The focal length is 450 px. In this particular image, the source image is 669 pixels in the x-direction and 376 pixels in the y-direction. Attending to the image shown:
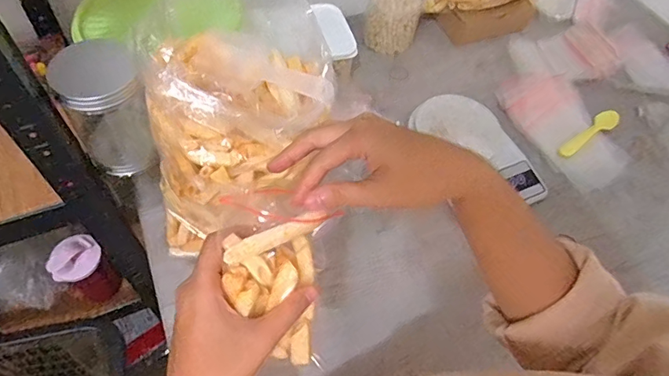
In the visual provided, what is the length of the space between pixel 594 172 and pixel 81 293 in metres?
0.876

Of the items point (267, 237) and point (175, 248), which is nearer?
point (267, 237)

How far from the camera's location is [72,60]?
0.510 m

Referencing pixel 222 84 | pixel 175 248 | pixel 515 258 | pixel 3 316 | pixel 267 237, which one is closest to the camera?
pixel 267 237

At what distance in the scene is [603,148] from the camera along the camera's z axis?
0.740 meters

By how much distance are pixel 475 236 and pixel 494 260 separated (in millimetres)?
23

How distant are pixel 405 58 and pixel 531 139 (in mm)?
260

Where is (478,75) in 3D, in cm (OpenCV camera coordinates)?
(25.3, -20.1, 80.2)

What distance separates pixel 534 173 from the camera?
27.65 inches

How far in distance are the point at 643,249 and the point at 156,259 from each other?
67.6cm

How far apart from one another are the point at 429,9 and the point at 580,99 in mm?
316

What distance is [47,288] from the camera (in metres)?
0.763

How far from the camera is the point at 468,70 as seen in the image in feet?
2.644

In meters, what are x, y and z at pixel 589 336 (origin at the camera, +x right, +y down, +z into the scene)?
(0.175, 0.102, 0.327)

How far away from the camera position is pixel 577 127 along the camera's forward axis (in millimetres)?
757

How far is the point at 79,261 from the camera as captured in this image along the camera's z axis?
711mm

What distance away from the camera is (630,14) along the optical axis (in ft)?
3.130

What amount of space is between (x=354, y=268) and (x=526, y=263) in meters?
0.289

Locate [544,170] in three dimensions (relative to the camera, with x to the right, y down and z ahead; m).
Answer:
(0.318, -0.028, 0.703)

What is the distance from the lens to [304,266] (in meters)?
0.328

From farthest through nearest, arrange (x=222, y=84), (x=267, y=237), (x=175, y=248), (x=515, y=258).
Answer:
(x=175, y=248)
(x=222, y=84)
(x=515, y=258)
(x=267, y=237)

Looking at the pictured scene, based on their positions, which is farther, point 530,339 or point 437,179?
point 530,339

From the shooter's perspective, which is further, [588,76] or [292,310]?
[588,76]
